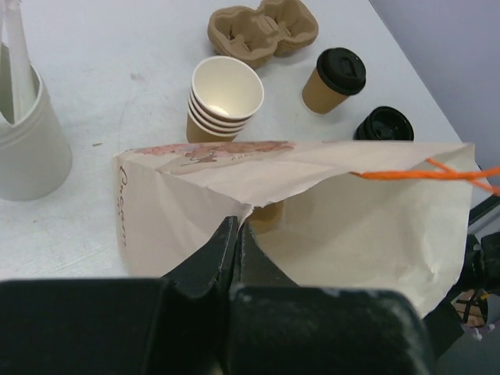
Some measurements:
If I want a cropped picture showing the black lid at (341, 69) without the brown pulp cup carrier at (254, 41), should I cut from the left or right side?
Left
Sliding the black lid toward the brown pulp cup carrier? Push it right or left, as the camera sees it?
Left
